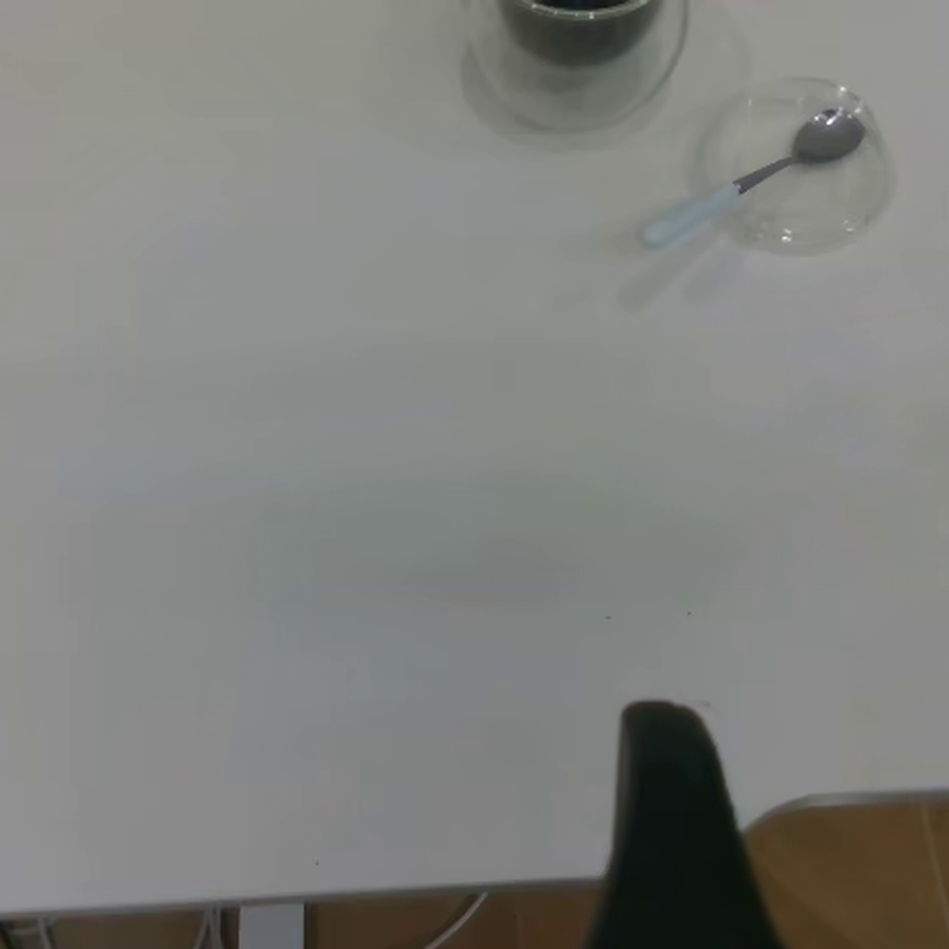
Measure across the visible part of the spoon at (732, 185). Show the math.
Real size ≈ 11.8 cm
Edge pixels: (642, 232), (860, 120)
Apparent size = √((860 - 642)² + (232 - 120)²) = 245 px
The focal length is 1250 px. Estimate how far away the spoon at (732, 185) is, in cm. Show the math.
Depth = focal length × real size / apparent size = 1250 × 11.8 / 245 = 60.2 cm
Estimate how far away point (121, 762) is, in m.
0.464
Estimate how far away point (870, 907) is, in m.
1.264
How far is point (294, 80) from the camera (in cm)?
60.8
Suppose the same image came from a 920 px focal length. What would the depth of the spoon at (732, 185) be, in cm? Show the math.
Depth = focal length × real size / apparent size = 920 × 11.8 / 245 = 44.3 cm
